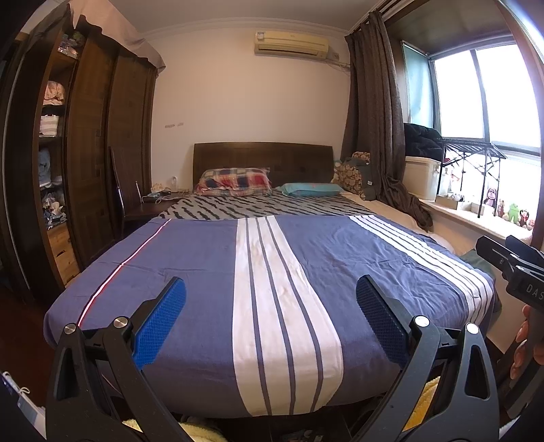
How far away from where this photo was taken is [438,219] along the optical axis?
1.060m

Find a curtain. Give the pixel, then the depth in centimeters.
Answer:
(377,119), 148.6 centimeters

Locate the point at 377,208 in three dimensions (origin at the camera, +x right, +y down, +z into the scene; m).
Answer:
(0.779, -0.079, 1.424)

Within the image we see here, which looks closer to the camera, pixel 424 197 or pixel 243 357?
pixel 243 357

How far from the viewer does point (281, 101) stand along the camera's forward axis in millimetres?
1995

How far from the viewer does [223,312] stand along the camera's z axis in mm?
418

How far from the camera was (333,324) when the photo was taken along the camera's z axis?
0.378 meters

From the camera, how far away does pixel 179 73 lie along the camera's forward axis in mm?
1765

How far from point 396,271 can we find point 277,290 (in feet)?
1.270

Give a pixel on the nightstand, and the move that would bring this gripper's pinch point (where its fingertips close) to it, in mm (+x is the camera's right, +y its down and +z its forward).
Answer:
(159, 197), offset (-1084, -247, 1666)

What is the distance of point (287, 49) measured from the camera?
1.707 m

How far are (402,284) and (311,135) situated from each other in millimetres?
1970

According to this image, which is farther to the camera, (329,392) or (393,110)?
(393,110)

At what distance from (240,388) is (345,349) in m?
0.211

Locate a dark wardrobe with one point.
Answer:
[88,153]

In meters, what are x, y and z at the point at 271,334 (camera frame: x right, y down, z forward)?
(-0.003, 0.220, 0.360)

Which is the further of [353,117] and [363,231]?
[353,117]

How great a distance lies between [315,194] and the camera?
1.801 m

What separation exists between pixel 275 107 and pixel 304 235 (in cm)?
169.1

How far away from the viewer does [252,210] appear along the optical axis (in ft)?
4.391
